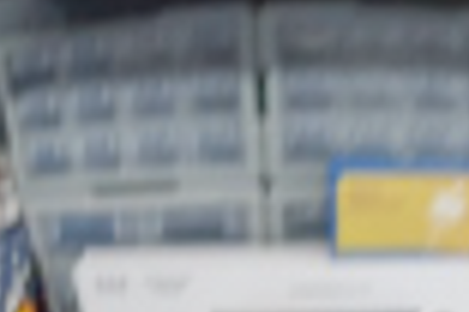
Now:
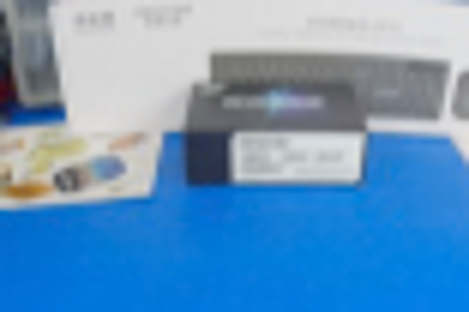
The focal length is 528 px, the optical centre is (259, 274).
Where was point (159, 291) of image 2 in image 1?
out of view
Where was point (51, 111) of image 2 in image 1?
out of view
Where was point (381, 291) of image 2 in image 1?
out of view
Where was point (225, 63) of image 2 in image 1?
out of view
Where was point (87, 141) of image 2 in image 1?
out of view
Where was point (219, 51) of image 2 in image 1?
out of view
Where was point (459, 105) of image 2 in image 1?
out of view
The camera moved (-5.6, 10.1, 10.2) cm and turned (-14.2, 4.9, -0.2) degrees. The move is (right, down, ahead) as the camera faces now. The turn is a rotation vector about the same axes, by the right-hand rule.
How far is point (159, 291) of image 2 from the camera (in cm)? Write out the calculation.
Match in image 1: out of view, so can't triangulate
Estimated depth ≈ 33.7 cm
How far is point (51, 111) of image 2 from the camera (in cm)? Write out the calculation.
Match in image 1: out of view, so can't triangulate
Estimated depth ≈ 53.5 cm
